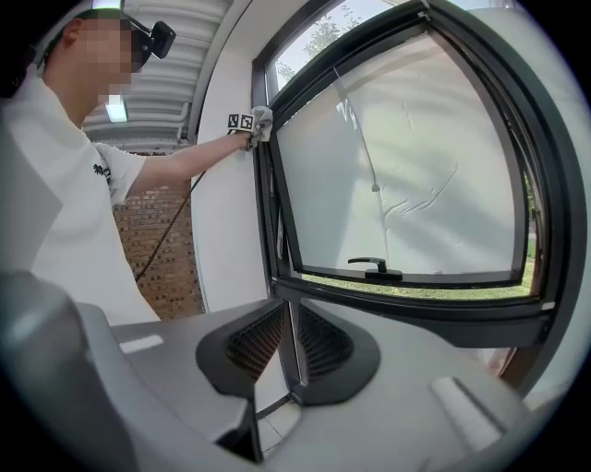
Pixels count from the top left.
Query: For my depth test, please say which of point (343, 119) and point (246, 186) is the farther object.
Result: point (246, 186)
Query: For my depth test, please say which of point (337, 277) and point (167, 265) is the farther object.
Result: point (167, 265)
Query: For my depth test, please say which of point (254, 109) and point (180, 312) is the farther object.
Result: point (180, 312)
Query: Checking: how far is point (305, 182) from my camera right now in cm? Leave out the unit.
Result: 54.2
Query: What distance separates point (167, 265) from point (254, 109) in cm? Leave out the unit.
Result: 163.0
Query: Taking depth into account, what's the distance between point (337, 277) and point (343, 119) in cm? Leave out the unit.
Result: 52.8
